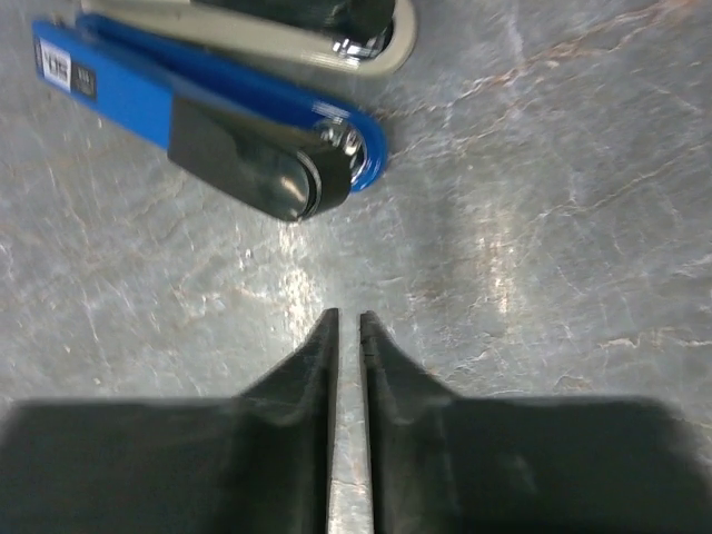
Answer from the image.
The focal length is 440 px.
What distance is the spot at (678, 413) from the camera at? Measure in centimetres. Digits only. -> 19.8
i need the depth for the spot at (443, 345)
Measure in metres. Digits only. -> 0.213
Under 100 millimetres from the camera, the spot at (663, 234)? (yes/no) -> No.
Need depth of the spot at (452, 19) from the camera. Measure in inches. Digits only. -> 7.0
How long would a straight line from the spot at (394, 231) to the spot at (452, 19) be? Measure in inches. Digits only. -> 3.6
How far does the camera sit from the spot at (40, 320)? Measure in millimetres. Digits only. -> 258
